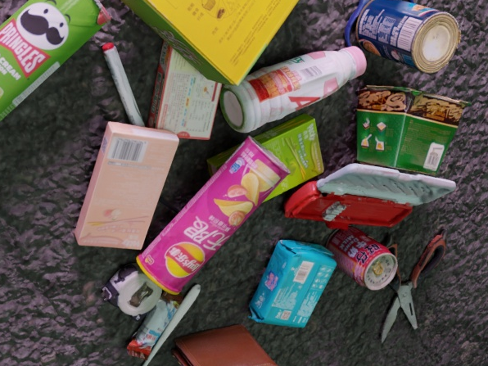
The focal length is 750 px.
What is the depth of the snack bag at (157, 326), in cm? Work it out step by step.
Edges: (172, 294), (133, 356)
Real size across the view ≈ 9.9 cm
Size in the image = √((172 − 133)² + (356 − 294)²) = 73 px
Depth = focal length × real size ÷ size in the image = 750 × 9.9 ÷ 73 = 101.7 cm
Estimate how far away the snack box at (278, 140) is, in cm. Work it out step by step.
Edges: (209, 173), (315, 122)
Real size across the view ≈ 15.6 cm
Size in the image = √((315 − 209)² + (173 − 122)²) = 118 px
Depth = focal length × real size ÷ size in the image = 750 × 15.6 ÷ 118 = 99.2 cm
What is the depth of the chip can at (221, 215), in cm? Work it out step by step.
Edges: (270, 152), (152, 281)
Real size across the view ≈ 21.6 cm
Size in the image = √((270 − 152)² + (281 − 152)²) = 175 px
Depth = focal length × real size ÷ size in the image = 750 × 21.6 ÷ 175 = 92.6 cm
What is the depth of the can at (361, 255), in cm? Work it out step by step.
Edges: (329, 238), (393, 278)
Real size across the view ≈ 11.1 cm
Size in the image = √((393 − 329)² + (278 − 238)²) = 75 px
Depth = focal length × real size ÷ size in the image = 750 × 11.1 ÷ 75 = 111.0 cm
